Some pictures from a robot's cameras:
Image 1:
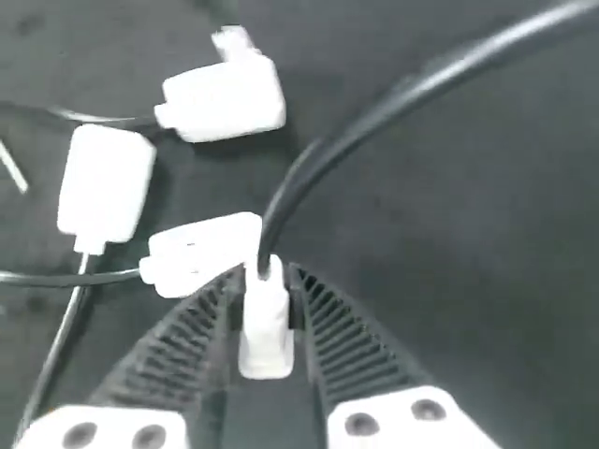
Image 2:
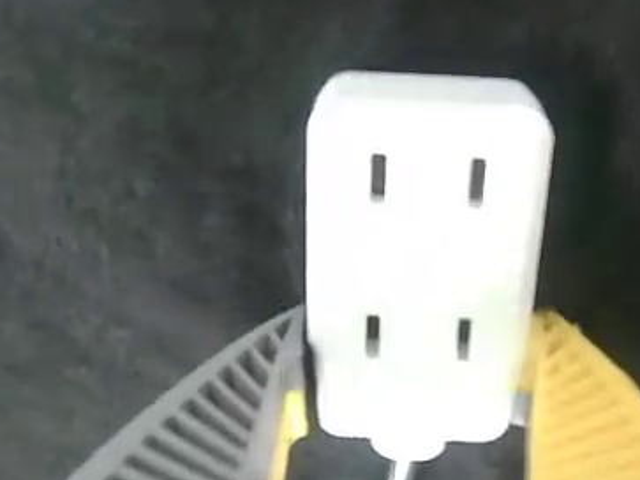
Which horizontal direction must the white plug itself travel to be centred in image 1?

right

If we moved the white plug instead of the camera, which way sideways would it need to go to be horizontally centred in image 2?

left

